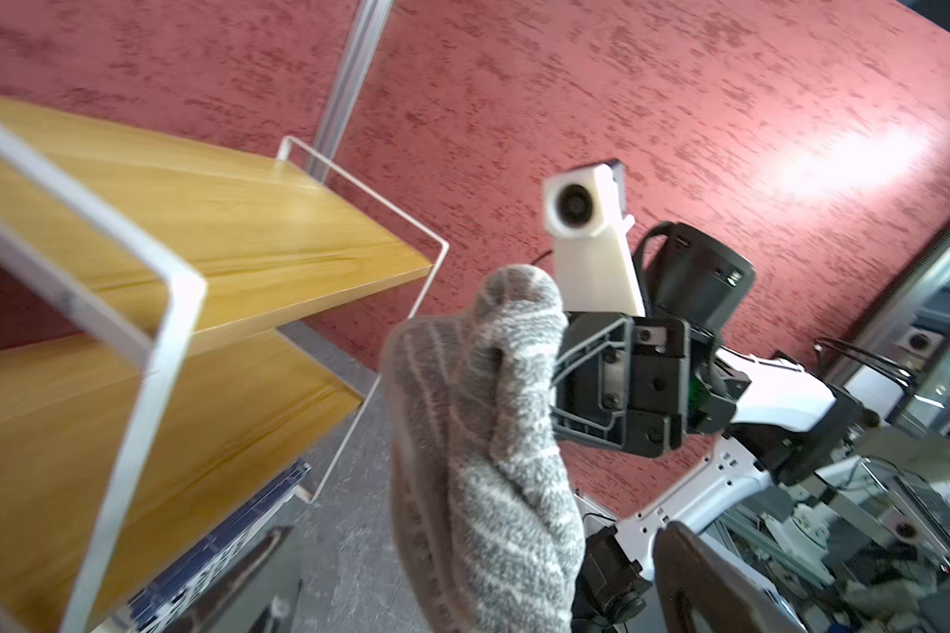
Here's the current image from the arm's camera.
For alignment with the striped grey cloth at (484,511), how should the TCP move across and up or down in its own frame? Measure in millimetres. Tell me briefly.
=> You'd move 2mm to the right and 26mm down.
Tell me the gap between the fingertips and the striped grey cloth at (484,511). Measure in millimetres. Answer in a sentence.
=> The straight-line distance between the gripper tips and the striped grey cloth is 40mm.
